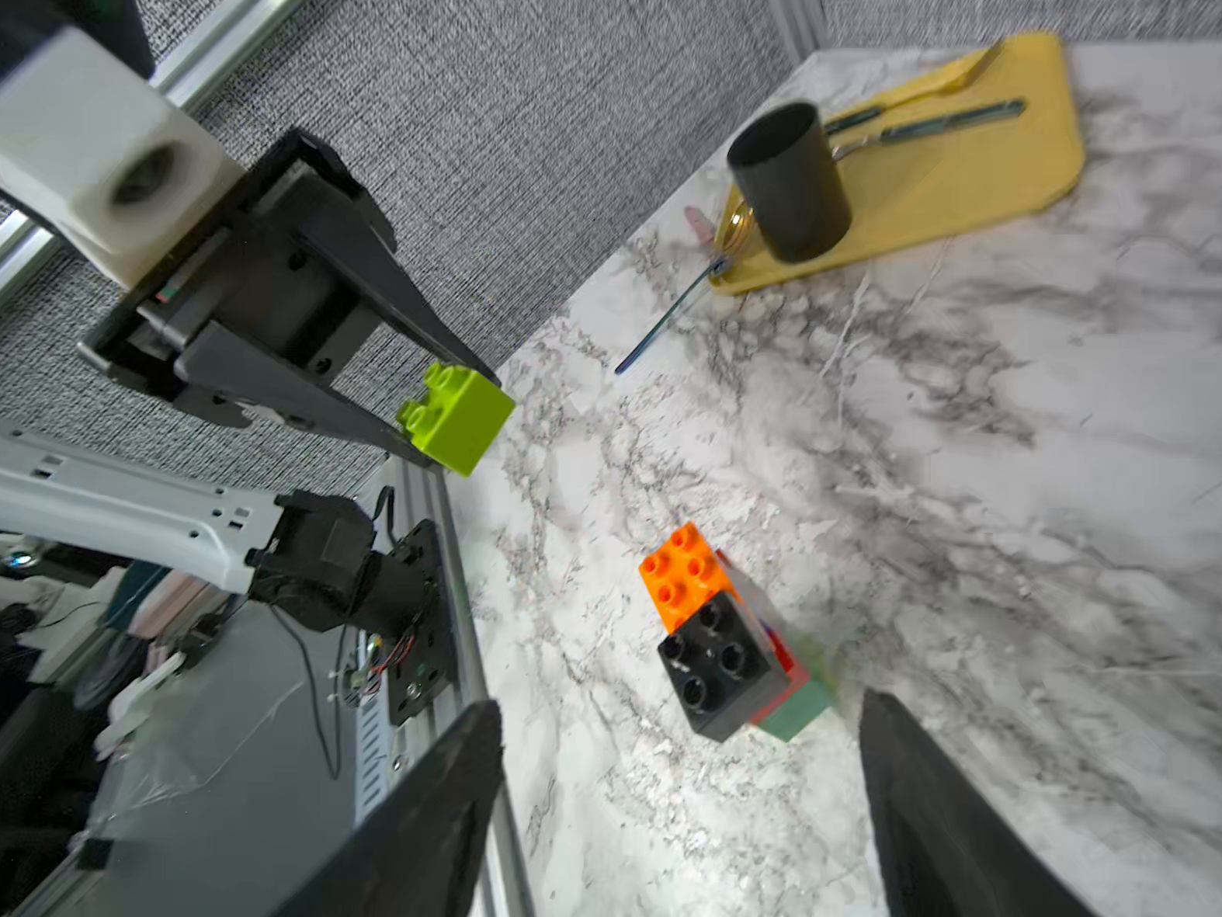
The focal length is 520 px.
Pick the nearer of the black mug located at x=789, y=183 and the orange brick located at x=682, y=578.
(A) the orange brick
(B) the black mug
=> (A) the orange brick
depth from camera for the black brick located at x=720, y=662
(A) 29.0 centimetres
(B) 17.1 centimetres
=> (B) 17.1 centimetres
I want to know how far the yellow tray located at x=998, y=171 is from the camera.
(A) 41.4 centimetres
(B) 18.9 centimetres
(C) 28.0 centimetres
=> (A) 41.4 centimetres
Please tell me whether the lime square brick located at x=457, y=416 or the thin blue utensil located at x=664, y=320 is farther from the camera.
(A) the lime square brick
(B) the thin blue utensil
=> (B) the thin blue utensil
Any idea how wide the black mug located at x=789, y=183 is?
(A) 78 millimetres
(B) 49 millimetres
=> (A) 78 millimetres
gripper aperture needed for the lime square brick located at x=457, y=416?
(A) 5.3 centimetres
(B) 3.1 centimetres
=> (B) 3.1 centimetres
